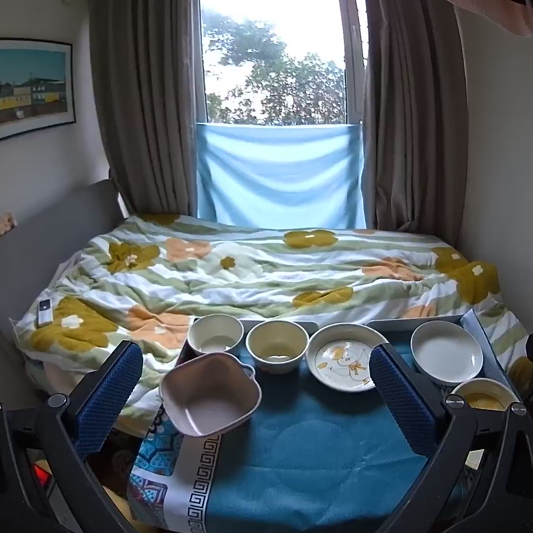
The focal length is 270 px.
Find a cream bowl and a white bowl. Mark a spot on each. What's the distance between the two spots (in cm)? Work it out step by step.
Cream bowl: at (277, 346), depth ≈ 51.6 cm
White bowl: at (214, 335), depth ≈ 54.0 cm
Gap across the image ≈ 12.8 cm
Depth gap = 54.0 − 51.6 = 2.4 cm
Straight-line distance = √(gap across the image² + depth gap²) = √(12.8² + 2.4²) = 13.0 cm
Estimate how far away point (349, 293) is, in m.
0.89
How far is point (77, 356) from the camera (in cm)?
61.6
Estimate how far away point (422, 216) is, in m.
1.36
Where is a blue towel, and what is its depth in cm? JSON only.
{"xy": [301, 455], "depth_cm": 33.1}
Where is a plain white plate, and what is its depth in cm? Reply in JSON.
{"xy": [446, 352], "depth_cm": 45.8}
